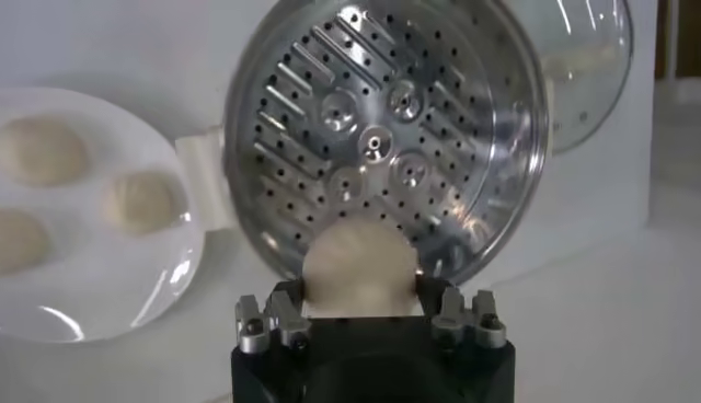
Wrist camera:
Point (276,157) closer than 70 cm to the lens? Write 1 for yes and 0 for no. 1
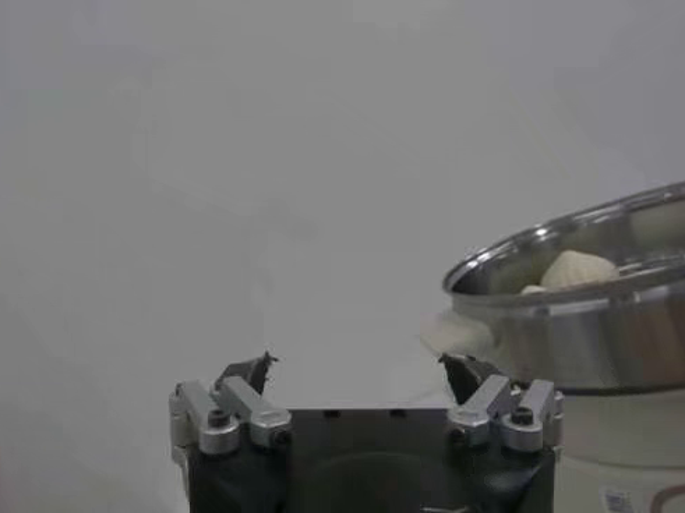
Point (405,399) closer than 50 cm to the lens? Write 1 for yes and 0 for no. 0
